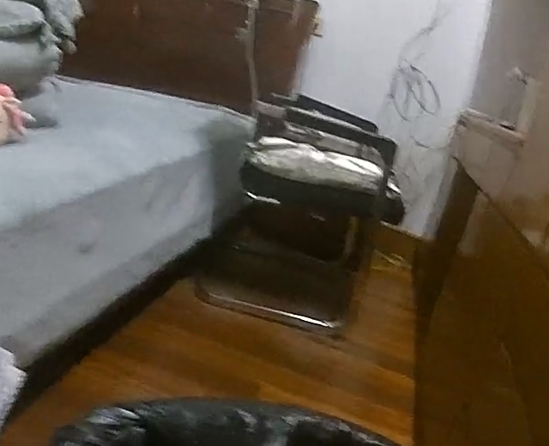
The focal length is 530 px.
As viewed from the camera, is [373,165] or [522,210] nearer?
[522,210]

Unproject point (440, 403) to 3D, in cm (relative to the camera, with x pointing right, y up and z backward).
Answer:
(39.2, -38.9, -111.4)

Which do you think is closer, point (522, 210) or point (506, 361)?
point (506, 361)

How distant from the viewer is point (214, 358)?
131.9 cm

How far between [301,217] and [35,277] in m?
1.373

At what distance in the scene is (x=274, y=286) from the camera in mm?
1764

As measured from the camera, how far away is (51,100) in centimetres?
140.6

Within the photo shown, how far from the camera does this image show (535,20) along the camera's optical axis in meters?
1.925

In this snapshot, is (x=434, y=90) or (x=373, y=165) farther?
(x=434, y=90)

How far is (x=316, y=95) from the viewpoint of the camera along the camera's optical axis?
7.772 feet

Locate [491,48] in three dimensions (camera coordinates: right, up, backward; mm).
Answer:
(964, 813, -2107)

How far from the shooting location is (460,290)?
1.336 meters

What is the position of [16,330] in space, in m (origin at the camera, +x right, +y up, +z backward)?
(-0.446, -0.174, -0.822)

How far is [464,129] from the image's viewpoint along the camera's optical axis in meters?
2.024

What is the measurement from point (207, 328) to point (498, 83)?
1.603 m

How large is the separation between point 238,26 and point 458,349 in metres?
1.743

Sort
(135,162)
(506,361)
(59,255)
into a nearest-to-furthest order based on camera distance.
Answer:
(506,361)
(59,255)
(135,162)

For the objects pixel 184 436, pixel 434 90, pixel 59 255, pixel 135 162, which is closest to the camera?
pixel 184 436

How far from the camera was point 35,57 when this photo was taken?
1.276m

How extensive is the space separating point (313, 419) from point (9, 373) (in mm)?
291

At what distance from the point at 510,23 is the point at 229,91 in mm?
1304

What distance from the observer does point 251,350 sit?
1407 millimetres

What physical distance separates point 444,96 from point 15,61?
5.728 feet
